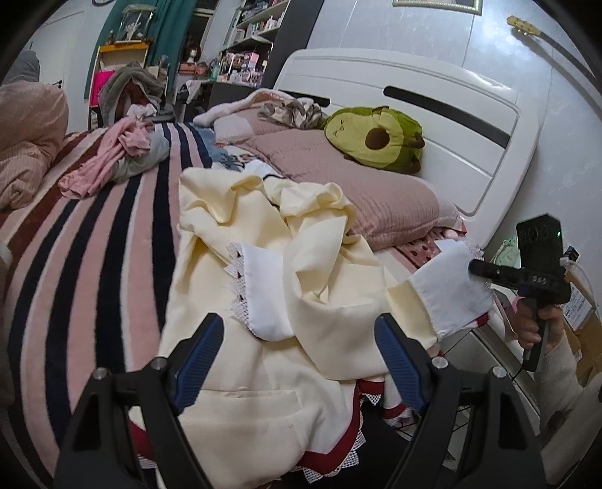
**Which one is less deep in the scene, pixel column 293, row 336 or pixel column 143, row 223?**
pixel column 293, row 336

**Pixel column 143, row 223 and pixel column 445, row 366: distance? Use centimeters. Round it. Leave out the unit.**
40

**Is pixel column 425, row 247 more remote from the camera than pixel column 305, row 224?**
Yes.

